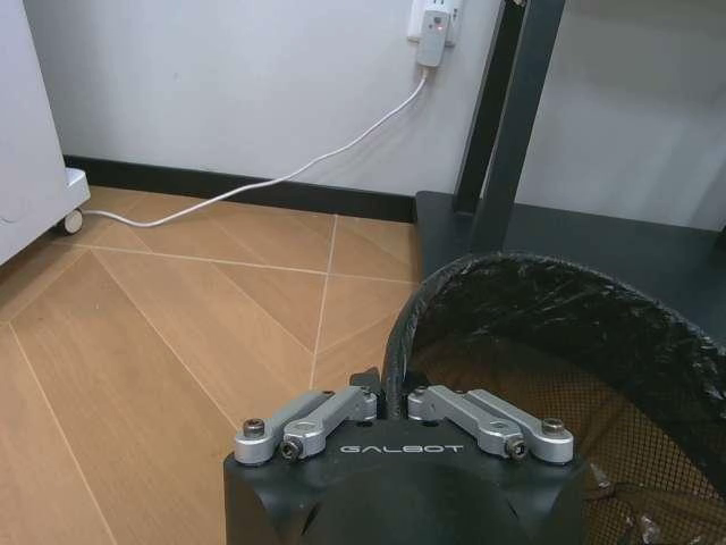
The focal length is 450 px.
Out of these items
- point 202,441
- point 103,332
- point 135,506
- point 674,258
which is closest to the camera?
point 135,506

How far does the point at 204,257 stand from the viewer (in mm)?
758

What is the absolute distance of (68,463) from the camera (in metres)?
0.427

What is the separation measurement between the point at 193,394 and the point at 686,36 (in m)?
0.967

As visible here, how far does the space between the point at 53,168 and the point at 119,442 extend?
44.8 centimetres

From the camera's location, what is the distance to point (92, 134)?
2.890 feet

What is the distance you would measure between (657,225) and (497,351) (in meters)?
0.798

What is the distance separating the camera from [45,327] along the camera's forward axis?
1.883ft

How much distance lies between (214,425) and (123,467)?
9.3 centimetres

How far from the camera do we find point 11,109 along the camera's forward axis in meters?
0.569

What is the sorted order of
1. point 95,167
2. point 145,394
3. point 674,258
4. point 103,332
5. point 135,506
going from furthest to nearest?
point 95,167
point 674,258
point 103,332
point 145,394
point 135,506

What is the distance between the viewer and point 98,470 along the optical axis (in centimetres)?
42.5

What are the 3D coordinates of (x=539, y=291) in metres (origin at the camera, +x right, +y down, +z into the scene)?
(0.107, 0.007, 0.275)

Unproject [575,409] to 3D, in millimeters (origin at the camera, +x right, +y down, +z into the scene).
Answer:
(137, 85, 290)

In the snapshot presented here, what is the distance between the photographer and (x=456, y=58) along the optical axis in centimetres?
78.8

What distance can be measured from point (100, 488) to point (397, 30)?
780mm

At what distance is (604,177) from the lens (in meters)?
0.906

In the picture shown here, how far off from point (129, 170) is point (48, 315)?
0.421m

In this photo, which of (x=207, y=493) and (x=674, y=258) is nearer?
(x=207, y=493)

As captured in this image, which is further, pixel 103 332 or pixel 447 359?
pixel 103 332

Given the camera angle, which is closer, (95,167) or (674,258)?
(674,258)

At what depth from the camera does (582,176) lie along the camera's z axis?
90.7cm

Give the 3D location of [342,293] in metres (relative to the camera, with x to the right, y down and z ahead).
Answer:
(-0.038, 0.023, 0.723)
